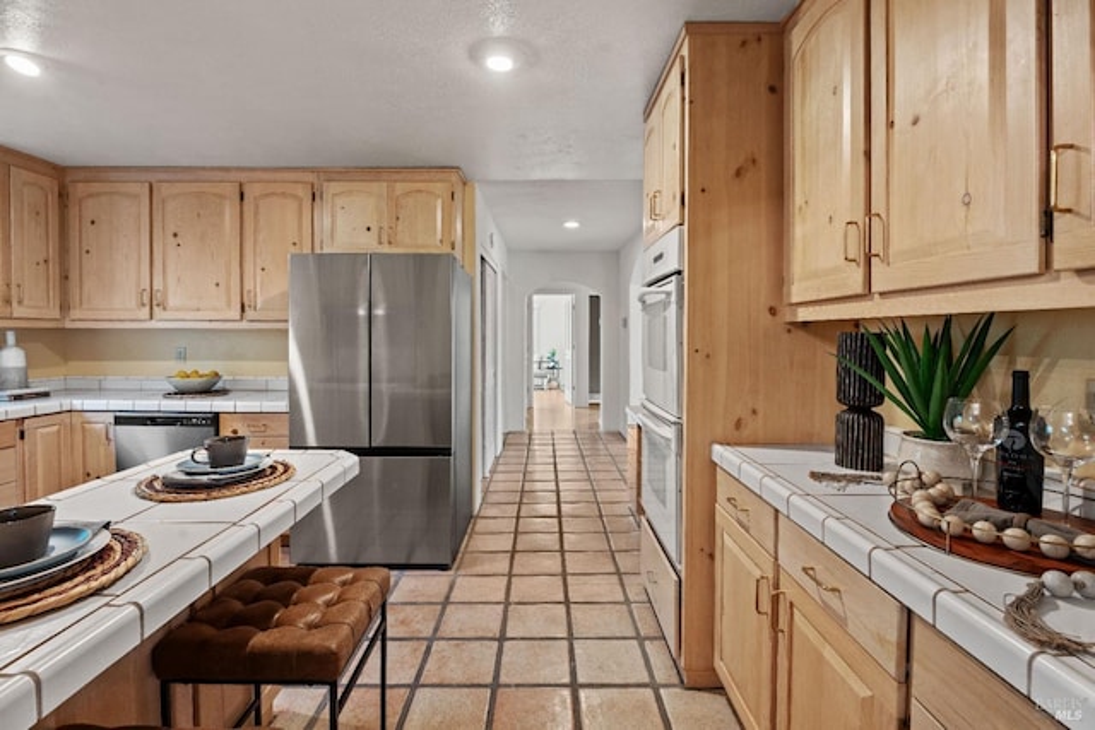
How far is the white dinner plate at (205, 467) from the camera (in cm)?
151.7
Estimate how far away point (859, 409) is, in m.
1.731
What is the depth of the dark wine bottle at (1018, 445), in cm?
124.3
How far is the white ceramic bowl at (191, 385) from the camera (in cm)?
384.9
